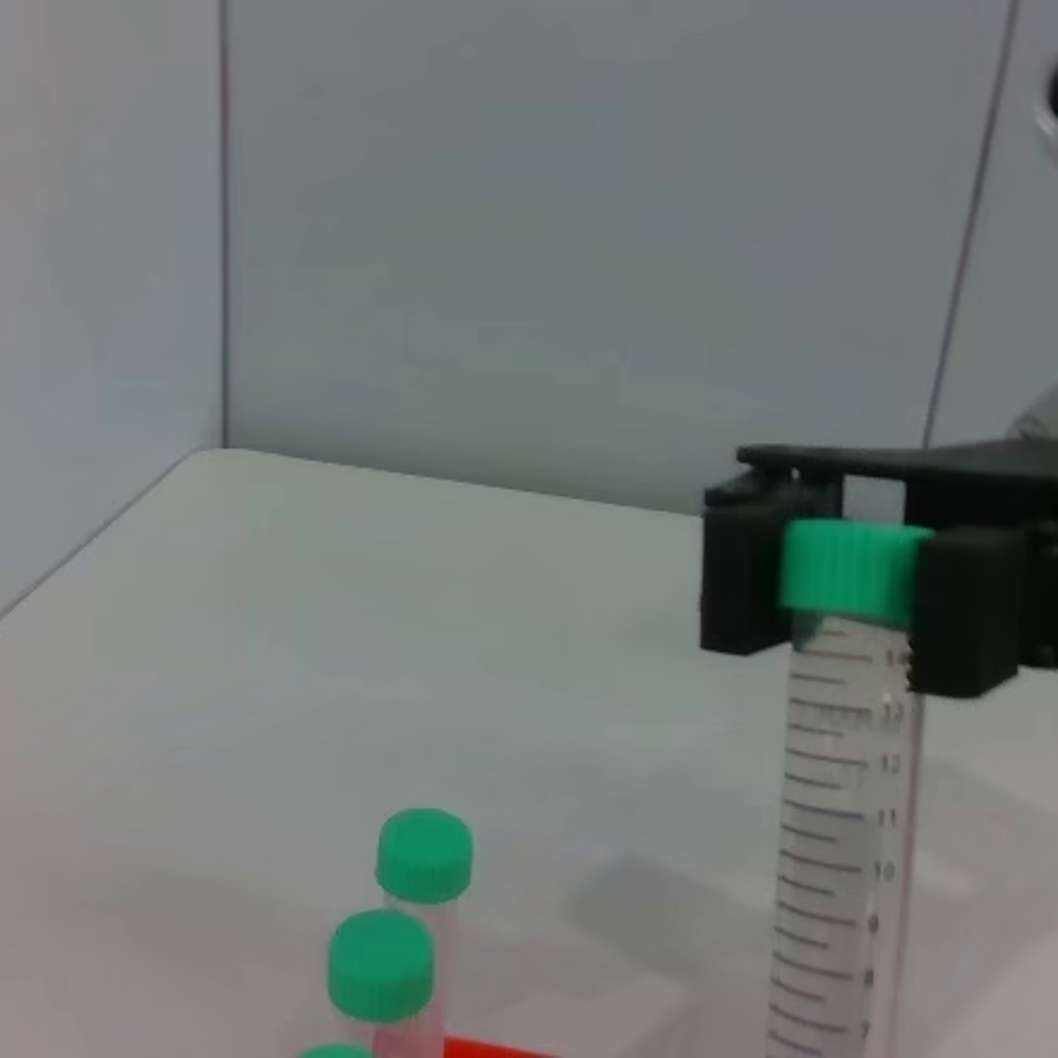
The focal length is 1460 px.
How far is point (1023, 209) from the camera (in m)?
0.720
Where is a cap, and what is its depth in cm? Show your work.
Location: (425, 843)
Edges: (377, 856), (471, 856)
Apparent span = 471 - 377 = 94 px
Physical span ≈ 2.0 cm
Distance = focal length * physical span / apparent span = 1460 * 2.0 / 94 = 31.1 cm
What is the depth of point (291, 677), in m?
0.599
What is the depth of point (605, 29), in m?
0.716
